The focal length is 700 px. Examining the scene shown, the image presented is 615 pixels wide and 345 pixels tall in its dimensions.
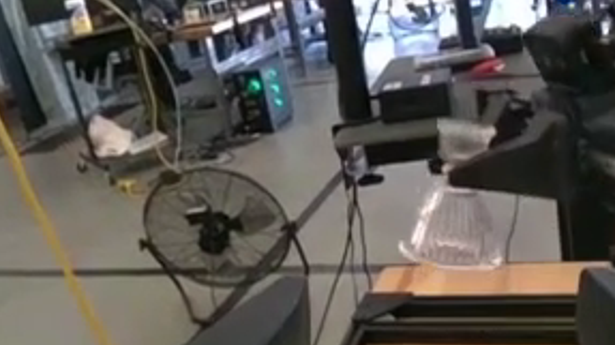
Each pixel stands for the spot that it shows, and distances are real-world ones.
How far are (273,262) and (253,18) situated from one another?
312.9 cm

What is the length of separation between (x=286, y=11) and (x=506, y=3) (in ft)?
6.061

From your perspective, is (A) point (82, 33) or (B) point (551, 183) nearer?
(B) point (551, 183)

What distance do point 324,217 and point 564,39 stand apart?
298.0 centimetres

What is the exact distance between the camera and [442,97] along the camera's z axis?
1062 millimetres

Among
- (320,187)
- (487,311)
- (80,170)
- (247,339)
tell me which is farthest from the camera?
(80,170)

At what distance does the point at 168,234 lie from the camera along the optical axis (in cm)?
270.9

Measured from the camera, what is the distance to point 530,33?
458mm

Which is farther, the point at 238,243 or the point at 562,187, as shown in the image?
the point at 238,243

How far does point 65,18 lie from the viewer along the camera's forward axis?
4456 mm

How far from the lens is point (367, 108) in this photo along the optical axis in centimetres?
113.4

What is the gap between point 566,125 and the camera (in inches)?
16.62

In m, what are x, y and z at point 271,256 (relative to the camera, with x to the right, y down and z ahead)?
(-0.130, 0.317, 2.658)

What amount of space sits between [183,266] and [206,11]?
3023 millimetres

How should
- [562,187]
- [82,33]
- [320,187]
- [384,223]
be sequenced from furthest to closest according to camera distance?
[82,33], [320,187], [384,223], [562,187]

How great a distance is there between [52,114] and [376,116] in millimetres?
5270

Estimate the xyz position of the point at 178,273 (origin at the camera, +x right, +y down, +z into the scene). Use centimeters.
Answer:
(-48.6, 38.8, 272.9)

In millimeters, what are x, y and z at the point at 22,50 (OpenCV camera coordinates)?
(-2219, -961, 5674)

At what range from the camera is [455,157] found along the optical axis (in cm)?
46.7

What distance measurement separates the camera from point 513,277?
2.738ft

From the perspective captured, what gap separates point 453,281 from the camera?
0.854 metres

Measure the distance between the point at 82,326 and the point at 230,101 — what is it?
2429mm

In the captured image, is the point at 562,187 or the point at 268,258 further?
the point at 268,258
